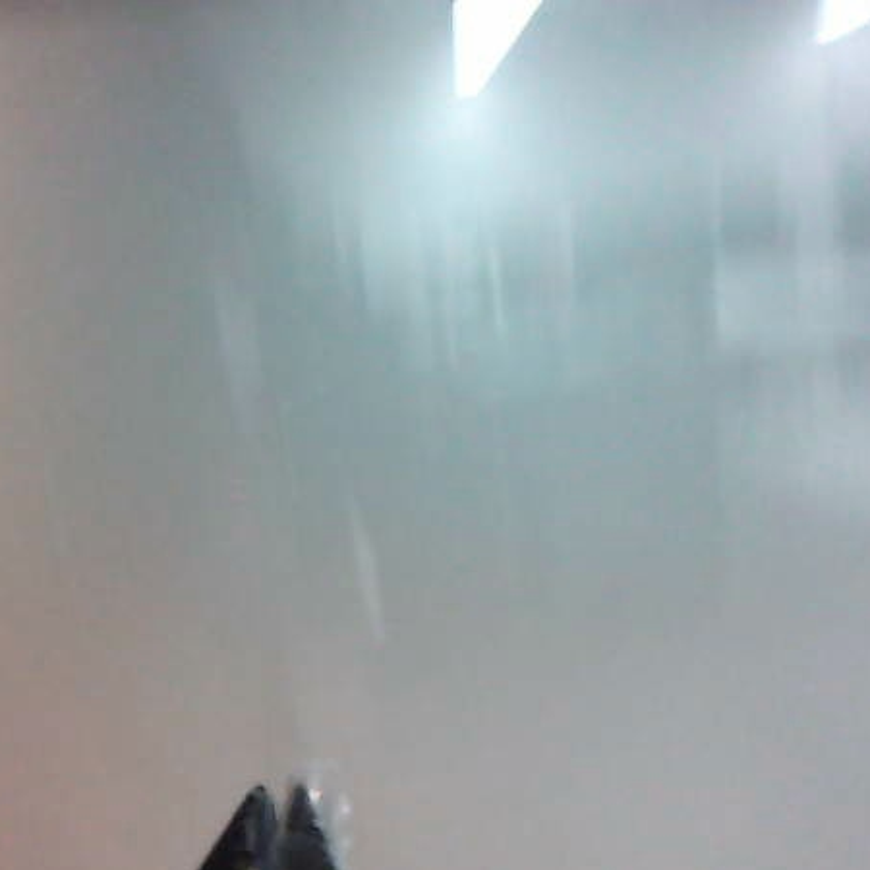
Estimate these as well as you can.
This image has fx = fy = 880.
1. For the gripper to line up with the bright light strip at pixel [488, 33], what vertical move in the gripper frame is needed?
Target offset 0.046 m up.
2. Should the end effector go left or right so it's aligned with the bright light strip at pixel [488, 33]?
Right, as far as I can tell.
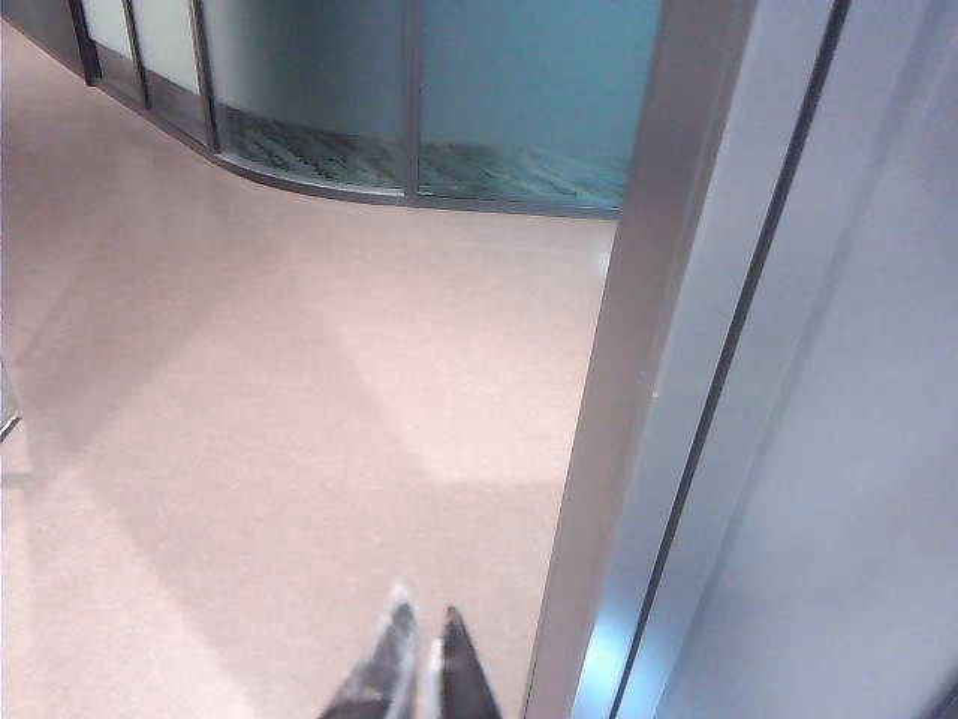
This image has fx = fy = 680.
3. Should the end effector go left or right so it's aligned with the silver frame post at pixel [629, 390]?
Right, as far as I can tell.
